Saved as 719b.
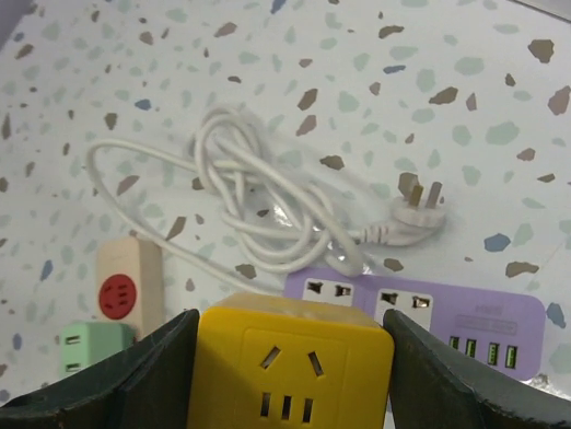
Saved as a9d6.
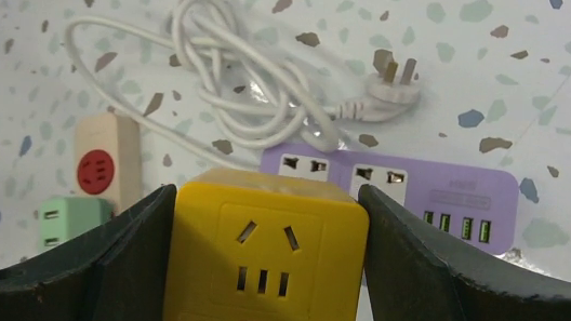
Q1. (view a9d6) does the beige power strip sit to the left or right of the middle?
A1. left

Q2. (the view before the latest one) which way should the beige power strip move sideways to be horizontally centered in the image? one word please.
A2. right

